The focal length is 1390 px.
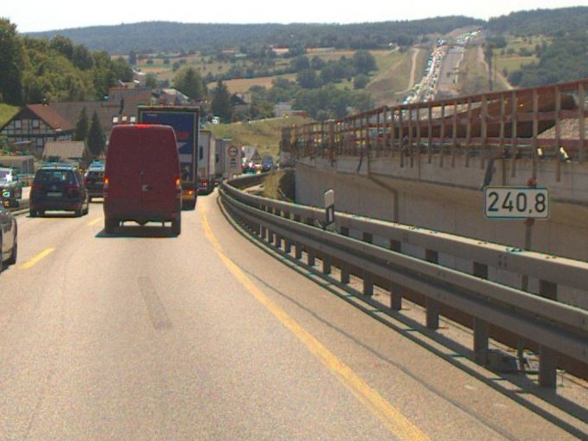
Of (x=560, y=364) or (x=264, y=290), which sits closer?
(x=560, y=364)

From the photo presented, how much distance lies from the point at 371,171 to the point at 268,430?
150ft

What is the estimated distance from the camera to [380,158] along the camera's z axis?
5192cm

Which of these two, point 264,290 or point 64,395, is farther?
point 264,290

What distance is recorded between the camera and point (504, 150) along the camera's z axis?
34.2 metres

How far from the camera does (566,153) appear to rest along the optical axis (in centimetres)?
2974

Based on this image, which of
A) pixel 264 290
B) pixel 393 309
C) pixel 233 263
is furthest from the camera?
pixel 233 263

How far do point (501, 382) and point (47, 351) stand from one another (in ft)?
12.7

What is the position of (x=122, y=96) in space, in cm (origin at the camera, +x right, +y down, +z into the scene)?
(-712, -489, 5752)

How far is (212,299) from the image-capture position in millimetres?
17380

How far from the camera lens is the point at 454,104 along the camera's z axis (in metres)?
39.0

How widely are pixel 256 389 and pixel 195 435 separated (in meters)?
1.90

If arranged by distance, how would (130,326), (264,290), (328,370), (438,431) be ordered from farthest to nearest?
(264,290)
(130,326)
(328,370)
(438,431)

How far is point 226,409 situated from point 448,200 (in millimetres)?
37021

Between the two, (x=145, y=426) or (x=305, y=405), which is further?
(x=305, y=405)

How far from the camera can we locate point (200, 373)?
1095 cm

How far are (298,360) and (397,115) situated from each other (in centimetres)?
3467

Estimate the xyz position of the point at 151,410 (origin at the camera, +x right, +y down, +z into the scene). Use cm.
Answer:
(-93, 118, 907)

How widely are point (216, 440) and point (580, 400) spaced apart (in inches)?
123

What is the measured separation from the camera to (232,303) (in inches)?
662

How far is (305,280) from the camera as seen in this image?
2040 centimetres

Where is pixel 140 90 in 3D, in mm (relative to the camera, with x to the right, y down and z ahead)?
(-6366, -5186, 57494)

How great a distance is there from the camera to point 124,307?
15.9 m
